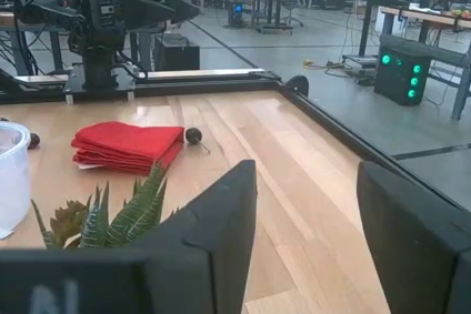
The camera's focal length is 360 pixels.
(1) For the fingertips to meet the plant, what sideways, vertical and forward/back shift is required? [cm] Leave out the unit. Count right and up and forward as positive.
Solution: [-13.4, -8.2, +9.9]
(2) Distance of the red cloth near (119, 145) from the lens? [cm] Leave out the unit.
Solution: 46.7
(3) I need to center on the red cloth. Shift left or right?
Solution: left
